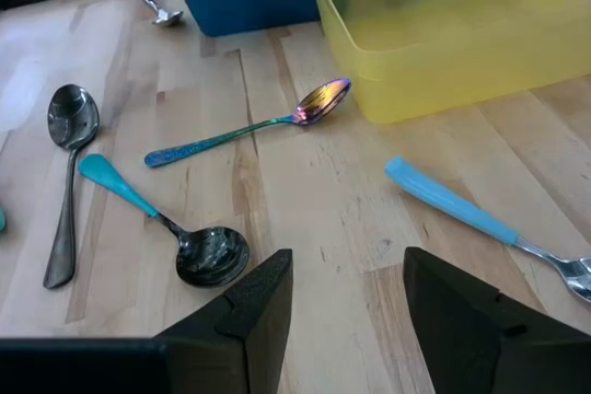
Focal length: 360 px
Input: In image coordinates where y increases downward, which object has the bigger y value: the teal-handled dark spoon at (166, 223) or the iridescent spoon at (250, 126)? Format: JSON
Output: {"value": "the teal-handled dark spoon"}
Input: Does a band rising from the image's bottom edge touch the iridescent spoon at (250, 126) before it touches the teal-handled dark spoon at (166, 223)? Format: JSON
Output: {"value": "no"}
